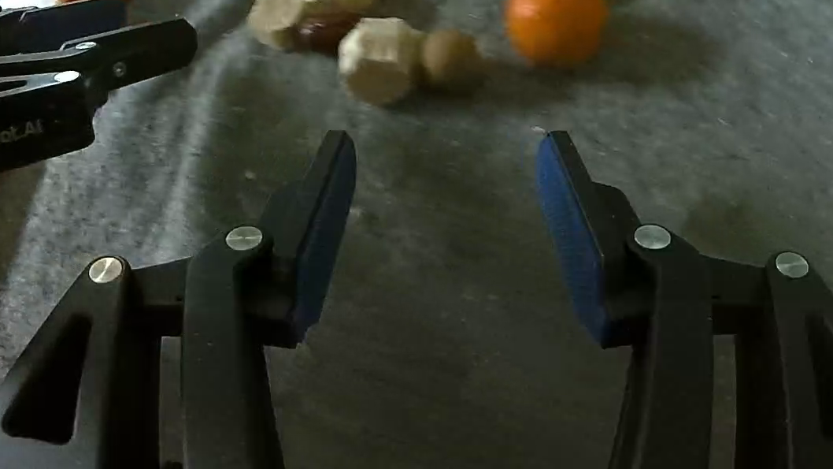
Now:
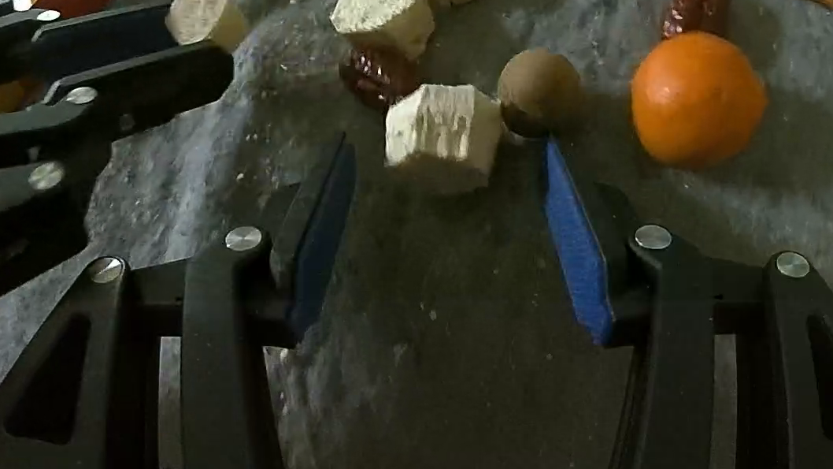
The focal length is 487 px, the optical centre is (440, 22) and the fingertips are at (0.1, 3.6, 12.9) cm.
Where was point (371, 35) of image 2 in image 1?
[327, 4]
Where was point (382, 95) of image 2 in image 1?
[337, 40]
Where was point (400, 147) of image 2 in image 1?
[348, 60]
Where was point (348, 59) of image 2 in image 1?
[312, 27]
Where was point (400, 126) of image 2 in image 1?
[347, 46]
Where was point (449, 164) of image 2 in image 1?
[382, 64]
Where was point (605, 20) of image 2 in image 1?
out of view
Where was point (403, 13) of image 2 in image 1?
out of view
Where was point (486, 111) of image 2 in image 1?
[408, 37]
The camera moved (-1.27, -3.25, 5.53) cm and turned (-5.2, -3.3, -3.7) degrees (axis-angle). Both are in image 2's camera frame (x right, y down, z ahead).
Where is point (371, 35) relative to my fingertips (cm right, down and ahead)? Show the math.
Same point in image 1: (327, 4)
Lens distortion: small
Without the rotation = (327, 4) rotated by (5.2, 3.3, 3.7) degrees = (358, -46)
Parallax in y = -46 - 35 = -81 px
Pixels from centre = -46 - 22 = -68 px
Depth = (focal length * move down - pixels from centre * move ahead) / parallax = (487 * (-3.25) - (-68) * 5.53) / (-81) = (-1582.75 - (-376.04)) / (-81) = -1206.71 / (-81) = 14.9 cm
Right of the camera = (x - centre x) * depth / focal length = (371 - 440) * 14.9 / 487 = -2.1 cm
Down from the camera = (y - centre y) * depth / focal length = (35 - 22) * 14.9 / 487 = 0.4 cm
From the fingertips = (right, down, depth) - fingertips = (-2.1, 0.4, 14.9) - (0.1, 3.6, 12.9) = (-2.2, -3.2, 2.0) cm
Between the fingers? no
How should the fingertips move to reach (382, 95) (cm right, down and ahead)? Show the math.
Same point in image 1: (337, 40)
Lens distortion: small
Without the rotation = (337, 40) rotated by (5.2, 3.3, 3.7) degrees = (366, -10)
Parallax in y = -10 - 95 = -105 px
Pixels from centre = -10 - 22 = -32 px
Depth = (focal length * move down - pixels from centre * move ahead) / parallax = (487 * (-3.25) - (-32) * 5.53) / (-105) = (-1582.75 - (-176.96)) / (-105) = -1405.79 / (-105) = 13.4 cm
Right of the camera = (x - centre x) * depth / focal length = (382 - 440) * 13.4 / 487 = -1.6 cm
Down from the camera = (y - centre y) * depth / focal length = (95 - 22) * 13.4 / 487 = 2.0 cm
From the fingertips = (right, down, depth) - fingertips = (-1.6, 2.0, 13.4) - (0.1, 3.6, 12.9) = (-1.7, -1.6, 0.5) cm
Between the fingers? maybe
